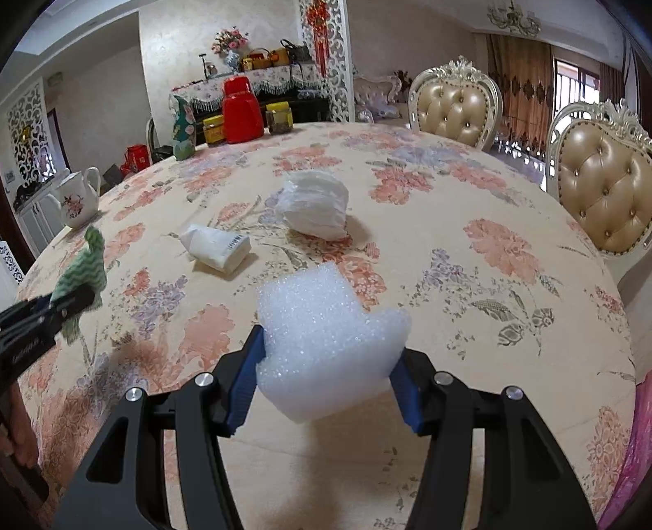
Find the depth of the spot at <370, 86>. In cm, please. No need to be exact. Approximately 268 cm.
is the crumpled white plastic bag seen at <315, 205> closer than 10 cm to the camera No.
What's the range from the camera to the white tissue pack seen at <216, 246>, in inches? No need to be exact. Approximately 9 in.
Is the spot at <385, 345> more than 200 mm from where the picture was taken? No.
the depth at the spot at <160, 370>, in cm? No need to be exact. Approximately 15 cm.
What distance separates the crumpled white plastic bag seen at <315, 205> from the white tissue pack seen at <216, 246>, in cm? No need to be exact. Approximately 11 cm.
